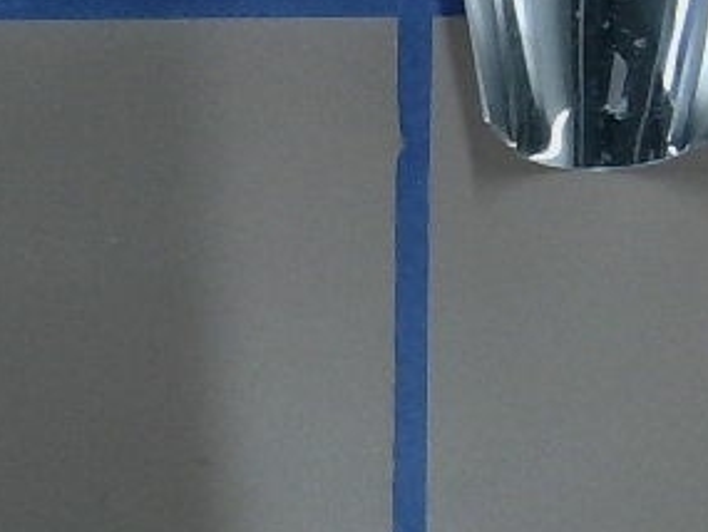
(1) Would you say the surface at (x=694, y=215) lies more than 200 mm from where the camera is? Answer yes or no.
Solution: Yes.
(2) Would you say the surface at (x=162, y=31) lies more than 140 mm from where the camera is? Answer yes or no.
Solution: Yes.
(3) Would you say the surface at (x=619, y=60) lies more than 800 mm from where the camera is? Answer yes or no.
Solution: No.
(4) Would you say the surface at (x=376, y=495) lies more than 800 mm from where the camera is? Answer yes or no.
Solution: No.
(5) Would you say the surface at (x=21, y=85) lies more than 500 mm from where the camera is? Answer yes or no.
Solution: No.
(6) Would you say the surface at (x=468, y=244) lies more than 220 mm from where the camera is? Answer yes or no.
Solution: Yes.
